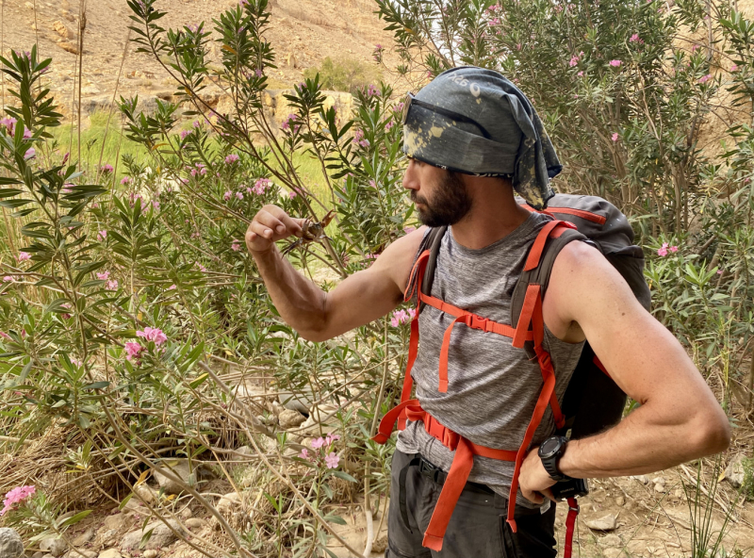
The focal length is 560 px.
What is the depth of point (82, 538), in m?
2.838
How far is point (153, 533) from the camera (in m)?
2.738
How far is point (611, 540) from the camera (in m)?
2.670
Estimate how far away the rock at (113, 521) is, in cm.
292.8
